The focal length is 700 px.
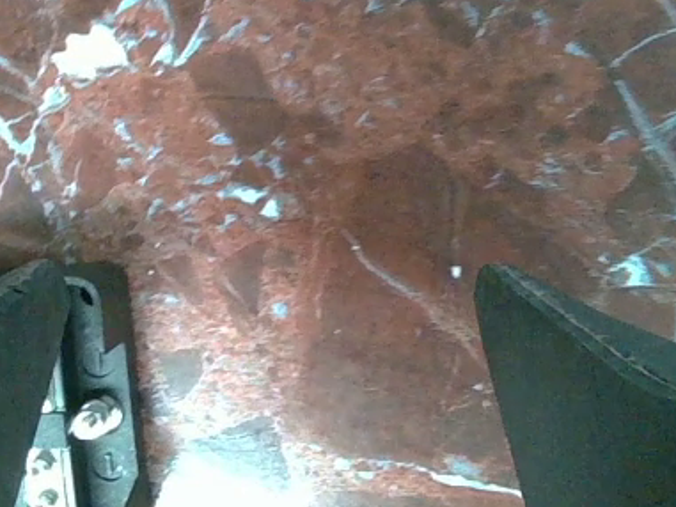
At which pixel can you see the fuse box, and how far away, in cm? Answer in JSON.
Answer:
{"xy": [66, 442], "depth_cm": 18.4}

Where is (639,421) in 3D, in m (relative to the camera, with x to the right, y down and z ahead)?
(0.037, 0.020, 0.090)

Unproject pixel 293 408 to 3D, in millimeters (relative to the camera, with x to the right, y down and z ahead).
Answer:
(-14, 46, 212)

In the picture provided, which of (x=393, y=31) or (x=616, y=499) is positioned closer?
(x=616, y=499)

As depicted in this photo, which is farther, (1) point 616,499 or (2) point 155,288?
(2) point 155,288

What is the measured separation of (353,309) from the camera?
0.209m

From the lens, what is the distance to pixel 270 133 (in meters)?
0.200

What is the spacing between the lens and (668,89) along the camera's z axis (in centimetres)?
20.5

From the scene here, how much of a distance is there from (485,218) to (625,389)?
0.118 metres

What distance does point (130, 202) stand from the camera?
0.201m

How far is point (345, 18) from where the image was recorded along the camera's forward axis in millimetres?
197

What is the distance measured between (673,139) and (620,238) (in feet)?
0.106

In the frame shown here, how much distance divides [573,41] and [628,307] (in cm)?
7.9

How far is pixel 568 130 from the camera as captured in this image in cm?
20.5

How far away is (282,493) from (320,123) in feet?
0.366

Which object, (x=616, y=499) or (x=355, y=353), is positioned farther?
(x=355, y=353)

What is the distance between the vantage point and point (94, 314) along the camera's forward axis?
0.184m

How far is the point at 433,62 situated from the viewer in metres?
0.200
